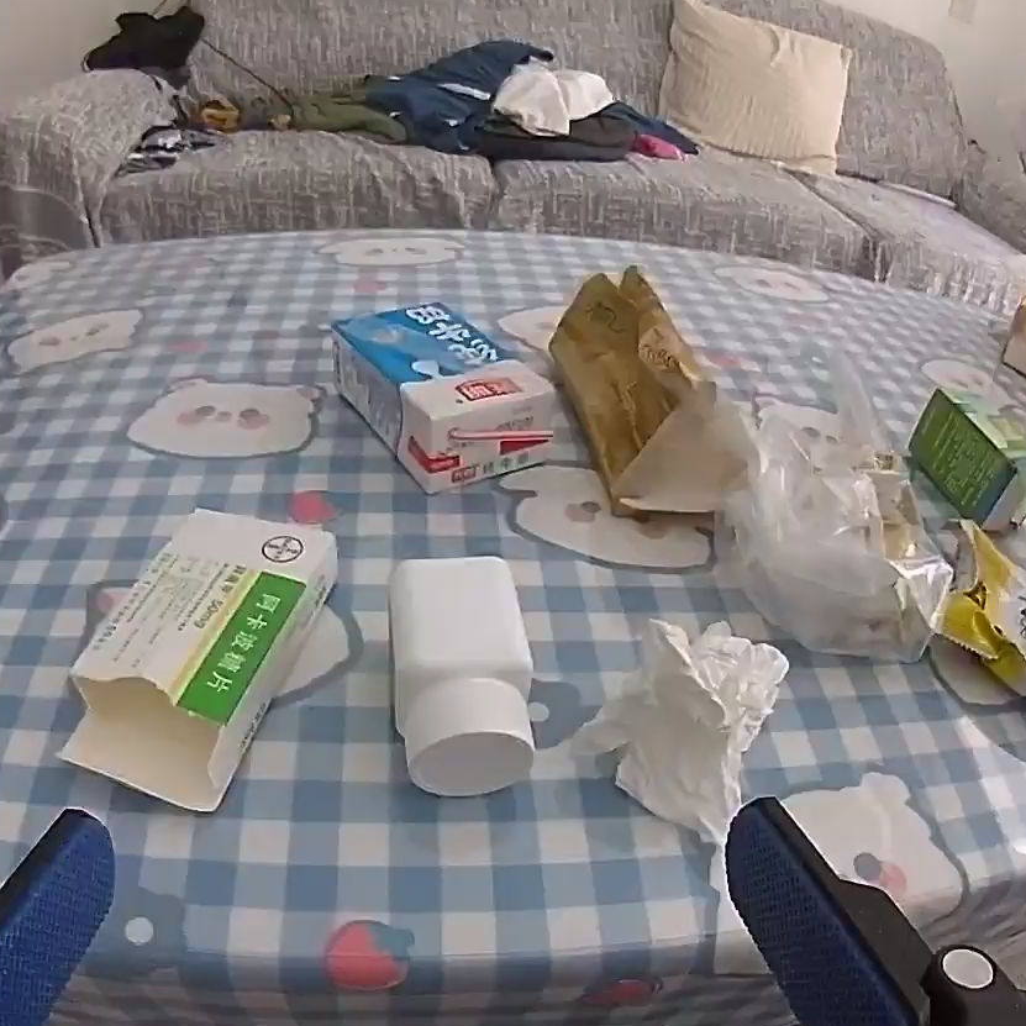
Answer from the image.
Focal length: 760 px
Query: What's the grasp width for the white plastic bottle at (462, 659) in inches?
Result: 1.5
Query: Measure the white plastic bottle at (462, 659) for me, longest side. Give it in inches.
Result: 2.9
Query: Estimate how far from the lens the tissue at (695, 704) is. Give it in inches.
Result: 8.1
